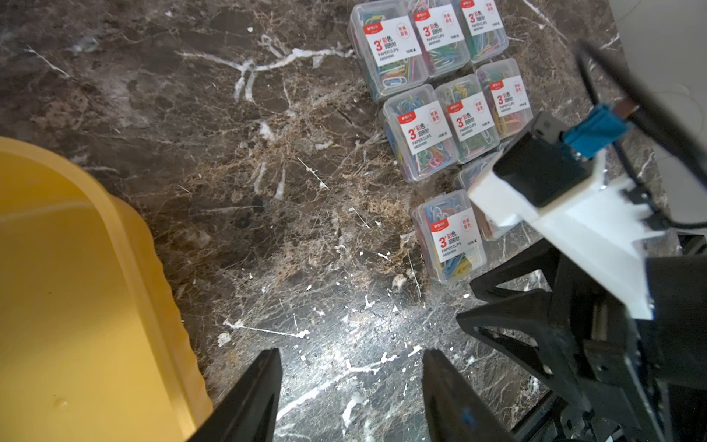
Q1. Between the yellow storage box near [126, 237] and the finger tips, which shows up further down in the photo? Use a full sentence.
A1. In the photo, the finger tips appear further down.

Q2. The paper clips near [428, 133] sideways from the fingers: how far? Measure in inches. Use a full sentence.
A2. The lateral shift required before the jaws line up with the paper clips near [428, 133] is 3 in to the right.

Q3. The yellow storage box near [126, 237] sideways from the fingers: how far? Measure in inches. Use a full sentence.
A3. The lateral shift required before the jaws line up with the yellow storage box near [126, 237] is 4 in to the left.

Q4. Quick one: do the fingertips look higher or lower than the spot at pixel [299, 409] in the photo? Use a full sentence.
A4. The fingertips are higher in the photo.

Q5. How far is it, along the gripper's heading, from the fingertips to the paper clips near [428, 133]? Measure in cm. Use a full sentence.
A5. The along-axis distance from the fingertips to the paper clips near [428, 133] works out to 16 cm.

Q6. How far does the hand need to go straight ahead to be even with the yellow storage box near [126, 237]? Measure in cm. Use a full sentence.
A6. Measured along the approach axis, the fingertips are short of the yellow storage box near [126, 237] by 3 cm.

